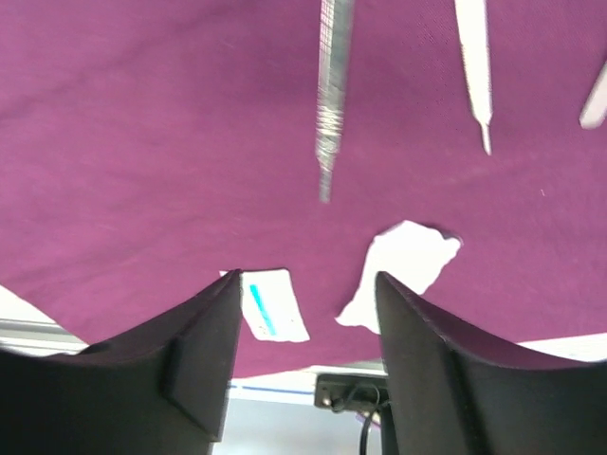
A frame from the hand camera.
(1) In 3D, how far are the fingertips from the thin metal instrument near 342,16, in inches?
Solution: roughly 4.1 in
